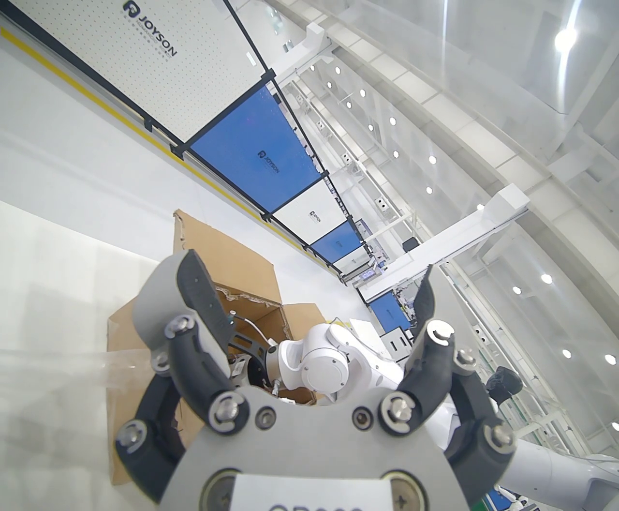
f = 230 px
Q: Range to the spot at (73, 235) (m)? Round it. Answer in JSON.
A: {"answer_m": 0.38}
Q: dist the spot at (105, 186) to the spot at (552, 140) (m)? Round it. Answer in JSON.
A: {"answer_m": 8.77}
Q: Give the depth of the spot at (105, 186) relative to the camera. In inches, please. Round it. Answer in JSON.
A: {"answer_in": 49}
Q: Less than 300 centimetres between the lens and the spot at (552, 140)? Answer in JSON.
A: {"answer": false}
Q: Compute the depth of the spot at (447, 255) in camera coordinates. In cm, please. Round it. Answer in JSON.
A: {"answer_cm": 717}
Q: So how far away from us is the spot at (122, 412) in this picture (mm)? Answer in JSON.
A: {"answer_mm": 272}
